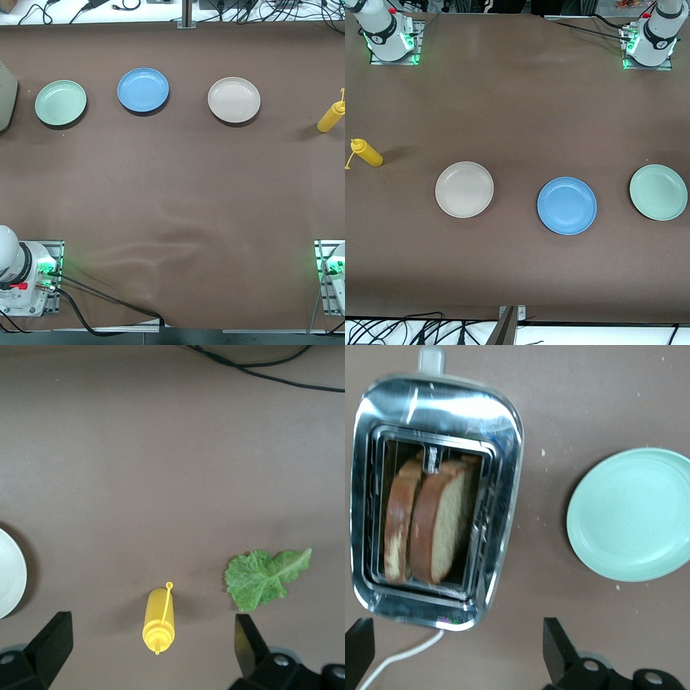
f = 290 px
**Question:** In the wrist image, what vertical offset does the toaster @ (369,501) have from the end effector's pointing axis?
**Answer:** 0.066 m up

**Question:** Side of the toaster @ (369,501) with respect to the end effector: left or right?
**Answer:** Left

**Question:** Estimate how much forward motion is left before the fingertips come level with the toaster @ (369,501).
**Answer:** About 0.109 m

